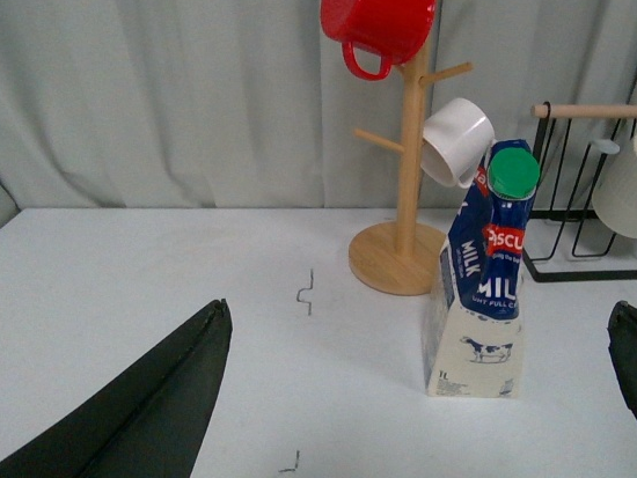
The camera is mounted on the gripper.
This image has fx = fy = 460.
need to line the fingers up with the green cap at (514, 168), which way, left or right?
right
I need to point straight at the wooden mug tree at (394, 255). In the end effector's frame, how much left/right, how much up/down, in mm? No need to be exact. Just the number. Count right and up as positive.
20, -235
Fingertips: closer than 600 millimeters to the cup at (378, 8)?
yes
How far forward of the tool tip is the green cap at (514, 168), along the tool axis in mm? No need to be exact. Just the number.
174
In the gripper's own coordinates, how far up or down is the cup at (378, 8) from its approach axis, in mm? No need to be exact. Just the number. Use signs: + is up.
27
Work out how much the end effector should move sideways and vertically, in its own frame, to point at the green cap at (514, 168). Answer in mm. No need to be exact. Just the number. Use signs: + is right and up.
79, -49
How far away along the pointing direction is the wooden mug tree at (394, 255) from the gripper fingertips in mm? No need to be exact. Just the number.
344
